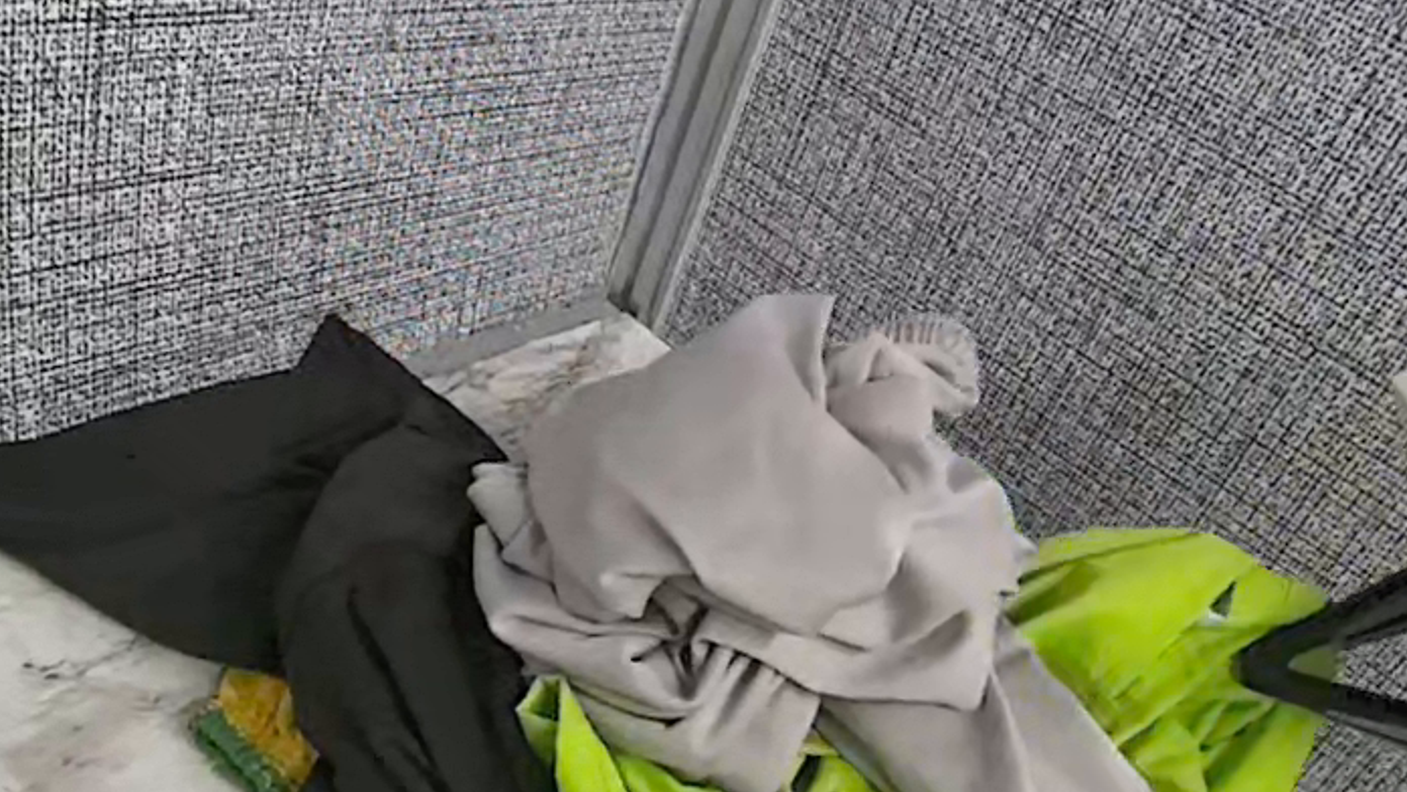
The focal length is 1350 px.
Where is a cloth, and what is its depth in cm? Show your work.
Location: (755, 552)
Edges: (610, 740), (1018, 574)
Size in the image = √((1018 − 610)² + (740 − 574)²) = 440 px
Real size ≈ 14.5 cm
Depth = focal length × real size / size in the image = 1350 × 14.5 / 440 = 44.5 cm
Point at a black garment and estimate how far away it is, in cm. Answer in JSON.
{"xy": [255, 518], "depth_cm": 57.4}
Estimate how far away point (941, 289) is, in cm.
80.1
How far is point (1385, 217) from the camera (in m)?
0.651
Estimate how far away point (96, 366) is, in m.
0.621
